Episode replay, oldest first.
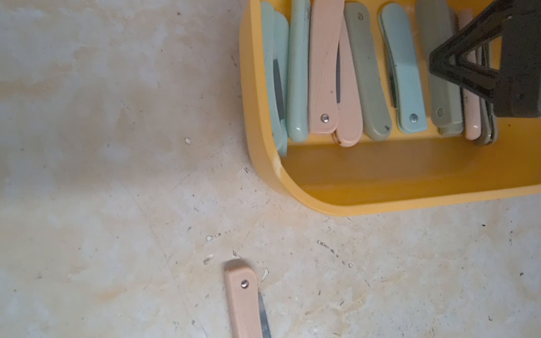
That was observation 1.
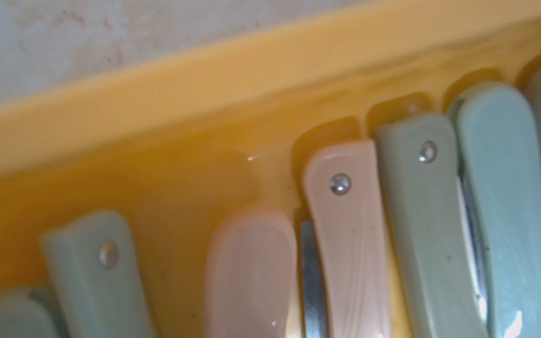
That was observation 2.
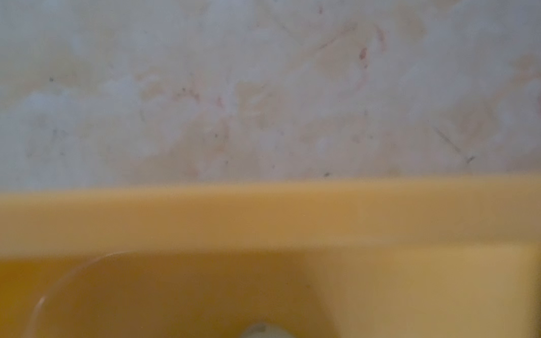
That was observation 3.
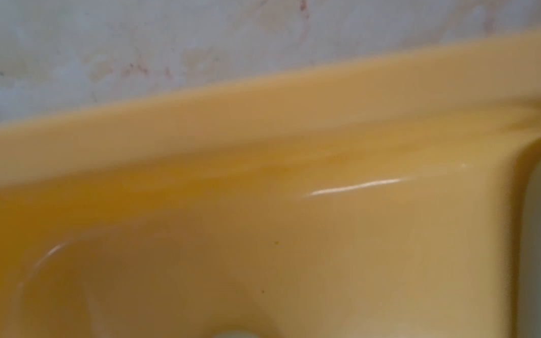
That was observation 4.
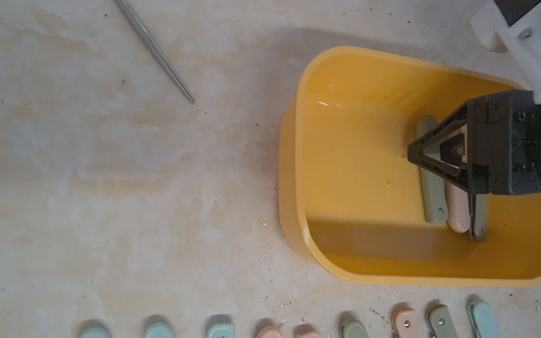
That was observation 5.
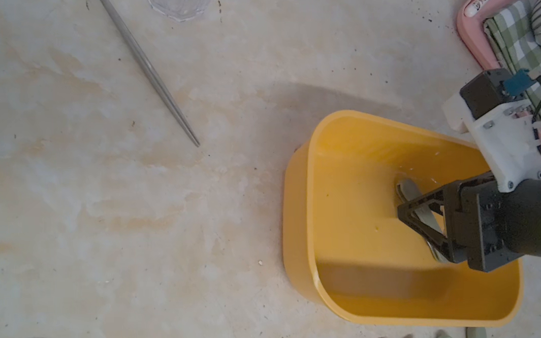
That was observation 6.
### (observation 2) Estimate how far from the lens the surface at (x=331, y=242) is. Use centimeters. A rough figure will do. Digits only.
10

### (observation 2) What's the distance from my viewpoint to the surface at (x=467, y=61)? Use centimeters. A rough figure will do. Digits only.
11

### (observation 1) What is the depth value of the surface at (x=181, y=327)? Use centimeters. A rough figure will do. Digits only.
22

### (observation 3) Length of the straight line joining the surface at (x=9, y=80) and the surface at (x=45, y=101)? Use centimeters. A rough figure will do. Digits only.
1

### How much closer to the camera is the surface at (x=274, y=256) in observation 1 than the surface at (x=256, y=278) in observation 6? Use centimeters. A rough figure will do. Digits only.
6

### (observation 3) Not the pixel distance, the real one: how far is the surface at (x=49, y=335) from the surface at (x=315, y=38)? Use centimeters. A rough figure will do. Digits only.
10

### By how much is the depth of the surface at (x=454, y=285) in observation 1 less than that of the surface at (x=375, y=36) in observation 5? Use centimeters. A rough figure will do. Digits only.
6

